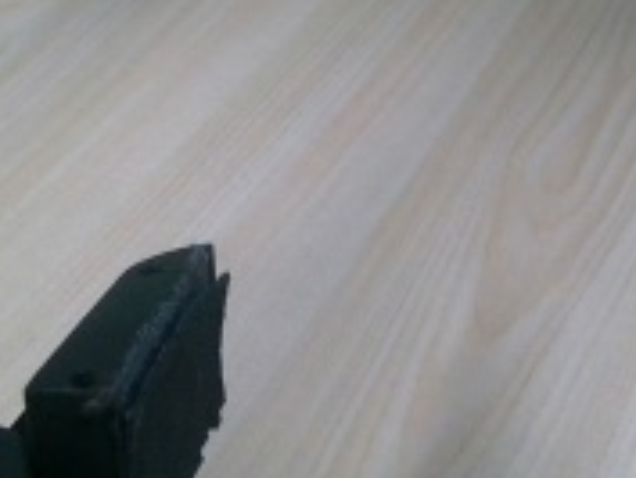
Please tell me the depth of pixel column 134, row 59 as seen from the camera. Roughly 236 millimeters.
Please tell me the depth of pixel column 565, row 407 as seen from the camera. I'd estimate 171 millimeters.
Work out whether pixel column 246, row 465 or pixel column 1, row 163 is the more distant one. It's pixel column 1, row 163.
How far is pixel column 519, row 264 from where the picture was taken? 195 millimeters from the camera.
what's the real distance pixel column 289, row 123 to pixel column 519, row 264 Straight line: 75 millimeters.
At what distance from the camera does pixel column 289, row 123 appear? Looks like 222 millimeters.
